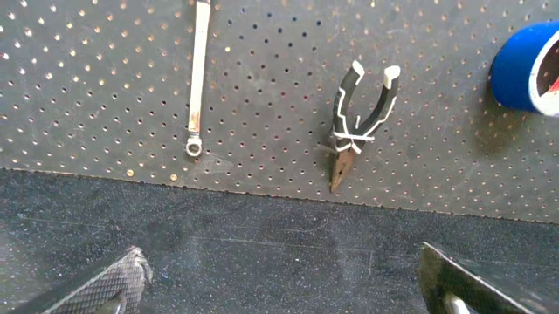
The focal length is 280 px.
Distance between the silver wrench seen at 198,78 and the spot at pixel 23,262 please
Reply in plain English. Roughly 23.8 centimeters in a straight line.
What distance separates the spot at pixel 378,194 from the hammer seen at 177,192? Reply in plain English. I don't see any hammer in this image.
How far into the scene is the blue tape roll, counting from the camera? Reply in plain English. Looks like 28.2 centimeters.
